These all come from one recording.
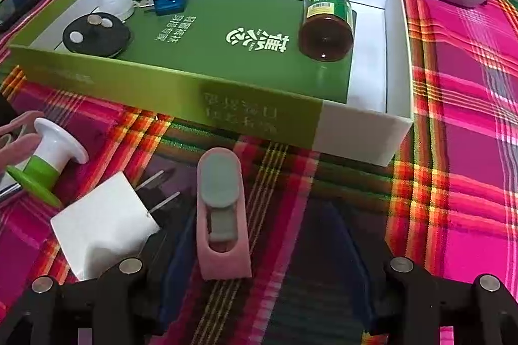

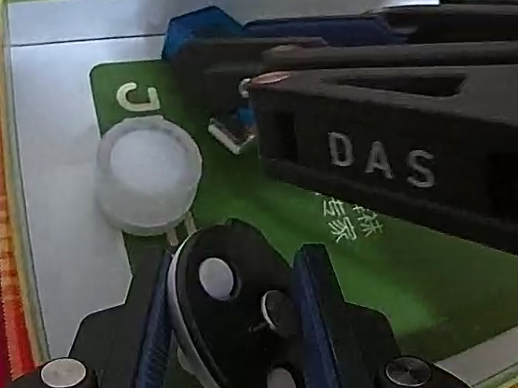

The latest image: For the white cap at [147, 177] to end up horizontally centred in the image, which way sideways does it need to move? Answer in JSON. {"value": "right"}
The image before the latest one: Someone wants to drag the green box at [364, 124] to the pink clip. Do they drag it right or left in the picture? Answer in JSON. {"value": "left"}
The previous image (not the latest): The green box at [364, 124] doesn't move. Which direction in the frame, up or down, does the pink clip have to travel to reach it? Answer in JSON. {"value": "up"}
